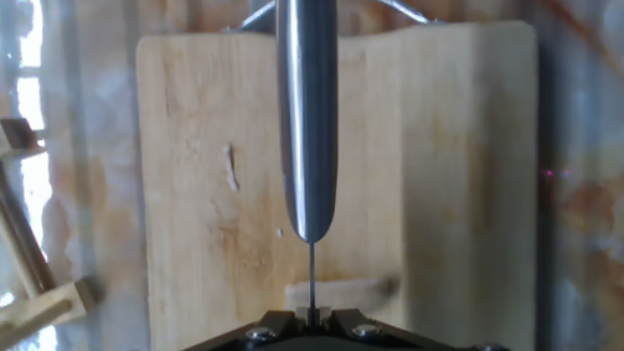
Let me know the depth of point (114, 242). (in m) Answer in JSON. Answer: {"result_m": 0.37}
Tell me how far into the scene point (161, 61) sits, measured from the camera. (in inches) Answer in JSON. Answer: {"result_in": 13}
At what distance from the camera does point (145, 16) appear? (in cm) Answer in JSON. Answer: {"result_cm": 35}
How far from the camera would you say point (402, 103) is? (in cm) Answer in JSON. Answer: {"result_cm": 33}
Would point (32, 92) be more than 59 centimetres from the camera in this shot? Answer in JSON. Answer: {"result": false}
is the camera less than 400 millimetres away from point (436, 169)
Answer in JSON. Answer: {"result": true}
